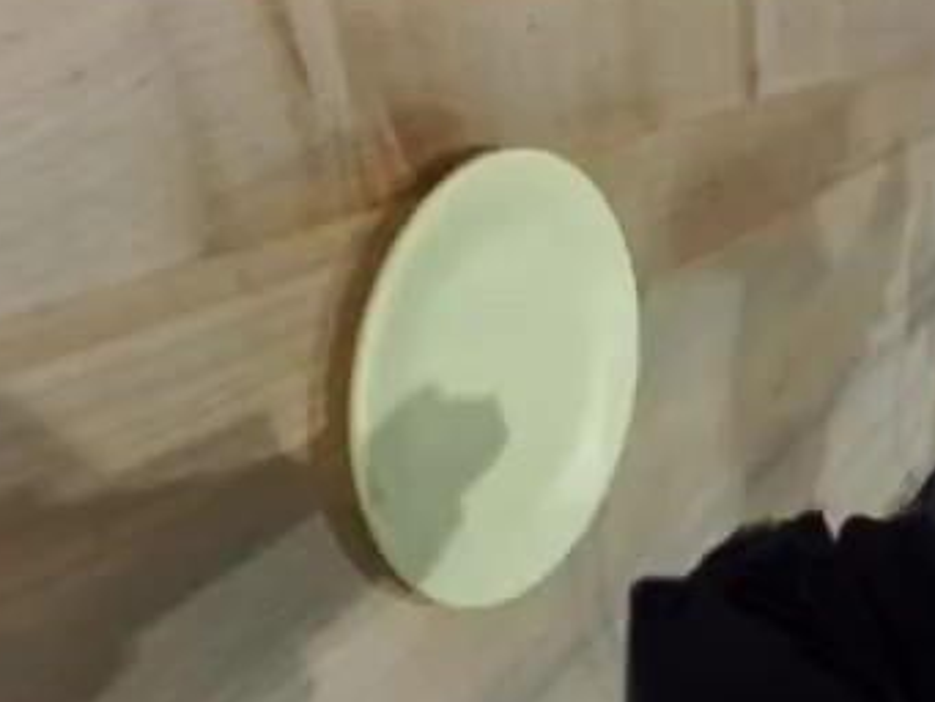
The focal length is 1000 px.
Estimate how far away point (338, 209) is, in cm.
20.3
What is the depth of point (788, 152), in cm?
38.9
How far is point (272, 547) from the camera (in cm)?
20.6
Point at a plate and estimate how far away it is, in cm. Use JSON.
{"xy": [497, 374], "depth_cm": 25.6}
